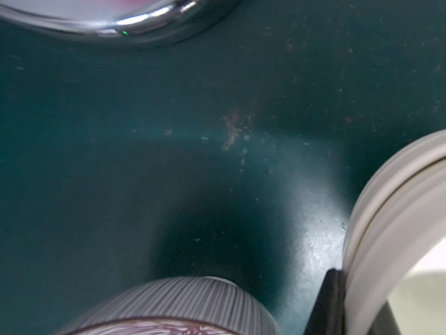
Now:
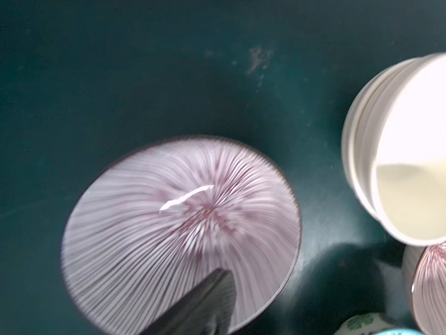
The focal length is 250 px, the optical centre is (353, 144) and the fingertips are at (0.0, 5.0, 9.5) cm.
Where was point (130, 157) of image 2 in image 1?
out of view
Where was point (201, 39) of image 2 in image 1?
[154, 116]
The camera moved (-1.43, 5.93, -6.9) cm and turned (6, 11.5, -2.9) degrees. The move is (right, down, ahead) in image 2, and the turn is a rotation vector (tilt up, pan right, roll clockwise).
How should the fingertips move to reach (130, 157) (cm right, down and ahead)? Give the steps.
Same point in image 1: out of view, so can't triangulate
Depth by eye ~ 12.7 cm
Right of the camera = (x - centre x) * depth / focal length = (130 - 353) * 12.7 / 250 = -11.3 cm
Down from the camera = (y - centre y) * depth / focal length = (157 - 144) * 12.7 / 250 = 0.7 cm
Offset = (right, down, depth) - fingertips = (-11.3, 0.7, 12.7) - (0.0, 5.0, 9.5) = (-11.3, -4.3, 3.2) cm
Between the fingers? no
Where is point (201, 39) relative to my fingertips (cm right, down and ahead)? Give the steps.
Same point in image 1: (154, 116)
Lens distortion: small
Without the rotation = (154, 116) rotated by (-6, -11.5, 2.9) degrees = (59, 126)
Shift in x = 59 - 201 = -142 px
Pixels from centre = 59 - 353 = -294 px
Depth = (focal length * move right - pixels from centre * move ahead) / shift = (250 * (-1.43) - (-294) * (-6.9)) / (-142) = (-357.5 - 2028.6) / (-142) = -2386.1 / (-142) = 16.8 cm
Right of the camera ~ -10.3 cm
Down from the camera ~ -6.6 cm
Offset = (right, down, depth) - fingertips = (-10.3, -6.6, 16.8) - (0.0, 5.0, 9.5) = (-10.3, -11.6, 7.3) cm
Between the fingers? no
